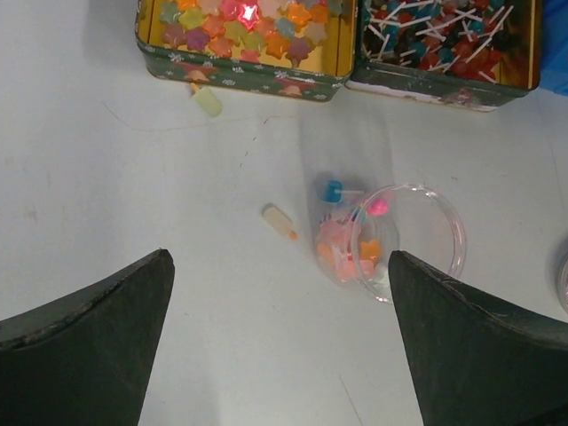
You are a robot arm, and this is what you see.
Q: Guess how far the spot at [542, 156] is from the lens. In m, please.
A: 0.396m
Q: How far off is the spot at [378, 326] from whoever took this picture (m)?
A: 0.348m
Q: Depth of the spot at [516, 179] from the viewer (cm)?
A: 38.8cm
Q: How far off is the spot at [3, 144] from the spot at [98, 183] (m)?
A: 0.079m
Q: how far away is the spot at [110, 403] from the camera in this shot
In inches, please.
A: 3.8in
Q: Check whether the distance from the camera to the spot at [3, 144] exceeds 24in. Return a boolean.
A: False
